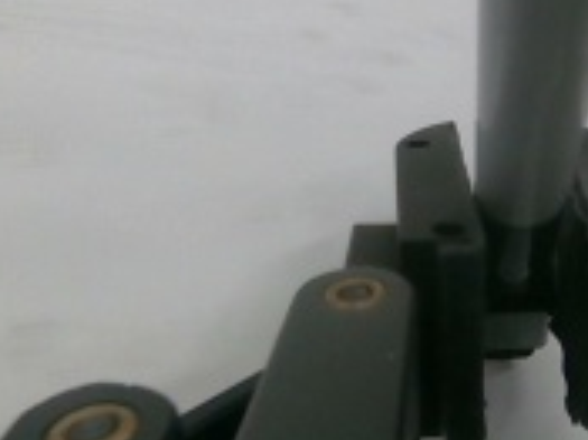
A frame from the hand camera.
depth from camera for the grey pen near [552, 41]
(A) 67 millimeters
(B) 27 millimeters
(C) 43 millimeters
A
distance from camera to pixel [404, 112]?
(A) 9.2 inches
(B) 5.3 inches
B
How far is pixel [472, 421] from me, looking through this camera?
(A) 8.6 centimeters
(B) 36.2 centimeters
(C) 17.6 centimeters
A
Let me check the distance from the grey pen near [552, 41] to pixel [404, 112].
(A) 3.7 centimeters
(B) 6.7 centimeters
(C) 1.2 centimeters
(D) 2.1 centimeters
B
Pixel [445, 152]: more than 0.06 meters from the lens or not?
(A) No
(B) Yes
B
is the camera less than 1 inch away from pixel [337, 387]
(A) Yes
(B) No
B
